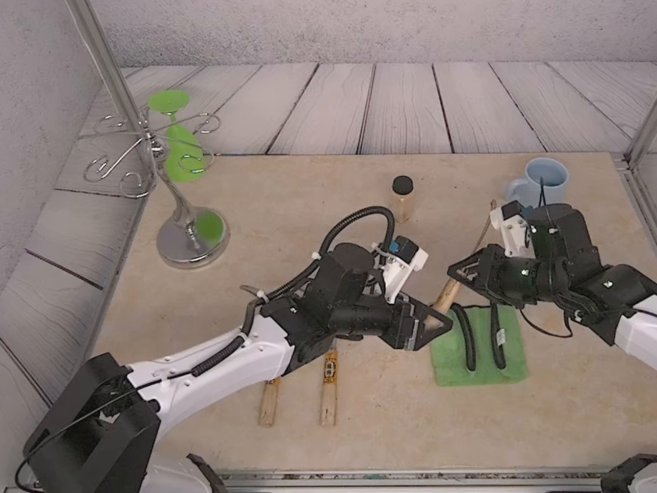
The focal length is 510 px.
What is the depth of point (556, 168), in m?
1.112
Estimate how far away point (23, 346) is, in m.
0.808
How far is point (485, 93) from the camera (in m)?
1.139
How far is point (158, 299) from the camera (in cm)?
99.9
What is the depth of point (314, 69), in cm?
109.4
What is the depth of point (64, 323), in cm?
91.8
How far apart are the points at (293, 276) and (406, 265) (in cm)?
16.1
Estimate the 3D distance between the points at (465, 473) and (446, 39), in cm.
79.5
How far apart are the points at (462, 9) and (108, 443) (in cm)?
89.8
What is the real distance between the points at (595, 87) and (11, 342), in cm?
120.4
